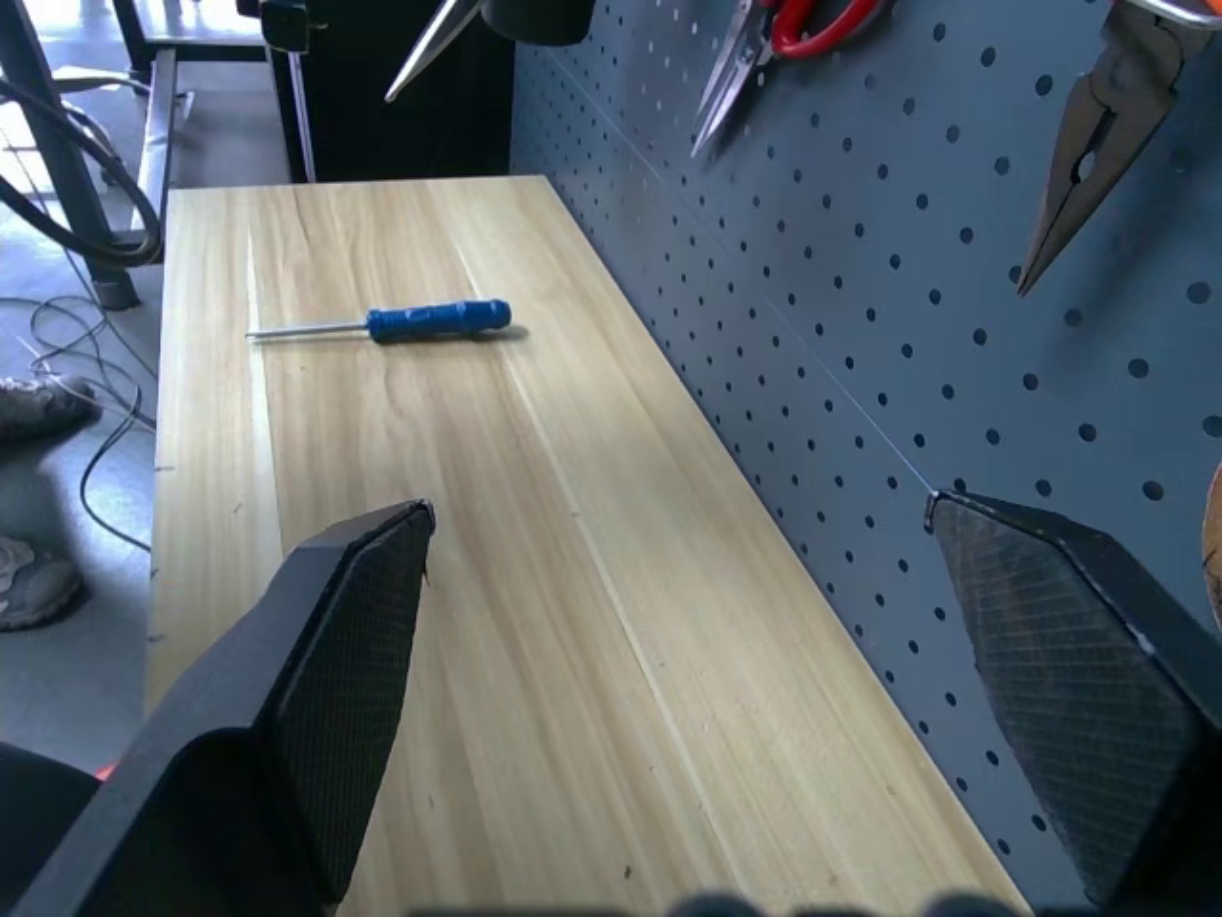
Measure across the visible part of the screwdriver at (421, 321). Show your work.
True size ≈ 15.6 cm
Edge pixels: (257, 339), (511, 312)
Apparent size = sqrt((511 - 257)^2 + (339 - 312)^2) = 255 px
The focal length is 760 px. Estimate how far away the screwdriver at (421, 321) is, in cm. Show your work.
Depth = focal length * true size / apparent size = 760 * 15.6 / 255 = 46.5 cm
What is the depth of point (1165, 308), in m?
0.204
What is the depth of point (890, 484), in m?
0.318
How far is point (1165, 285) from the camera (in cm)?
20.3
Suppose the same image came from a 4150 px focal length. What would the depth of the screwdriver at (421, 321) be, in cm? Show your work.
Depth = focal length * true size / apparent size = 4150 * 15.6 / 255 = 253.9 cm
